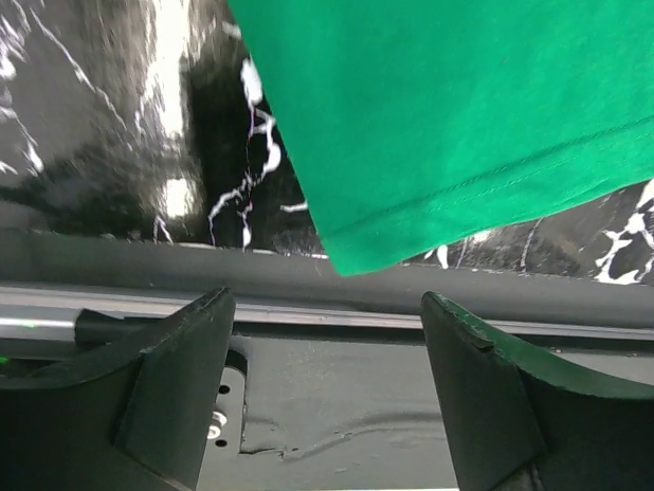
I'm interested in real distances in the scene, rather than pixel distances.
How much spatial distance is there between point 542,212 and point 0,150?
19.0 cm

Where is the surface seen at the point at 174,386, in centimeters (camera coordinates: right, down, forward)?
(-3.6, 3.3, 9.7)

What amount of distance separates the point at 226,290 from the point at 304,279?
3.3 cm

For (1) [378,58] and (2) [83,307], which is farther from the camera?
(2) [83,307]

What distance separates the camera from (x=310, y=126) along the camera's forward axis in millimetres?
136

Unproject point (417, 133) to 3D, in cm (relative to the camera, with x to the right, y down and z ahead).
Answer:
(3.0, -3.8, 13.9)

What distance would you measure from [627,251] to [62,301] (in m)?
0.244

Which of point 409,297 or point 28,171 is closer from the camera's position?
point 28,171

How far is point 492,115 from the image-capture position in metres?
0.138

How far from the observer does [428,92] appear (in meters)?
0.132

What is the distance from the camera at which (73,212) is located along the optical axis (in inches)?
5.69

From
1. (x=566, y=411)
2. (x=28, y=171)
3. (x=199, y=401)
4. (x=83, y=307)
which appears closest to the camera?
(x=566, y=411)

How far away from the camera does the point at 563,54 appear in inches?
5.07

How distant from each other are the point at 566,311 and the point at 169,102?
0.195 meters

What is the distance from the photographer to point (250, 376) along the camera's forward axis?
0.632ft

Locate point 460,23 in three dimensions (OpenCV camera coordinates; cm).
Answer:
(4.0, -6.7, 12.4)

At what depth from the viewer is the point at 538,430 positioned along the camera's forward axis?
0.069 metres

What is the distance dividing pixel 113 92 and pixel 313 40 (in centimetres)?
6.3

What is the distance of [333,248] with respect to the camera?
0.523ft

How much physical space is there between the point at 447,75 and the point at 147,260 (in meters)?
0.131

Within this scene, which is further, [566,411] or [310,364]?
[310,364]

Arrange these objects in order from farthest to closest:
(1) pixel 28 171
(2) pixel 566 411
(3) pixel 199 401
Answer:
1. (1) pixel 28 171
2. (3) pixel 199 401
3. (2) pixel 566 411

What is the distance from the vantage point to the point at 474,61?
0.129 m
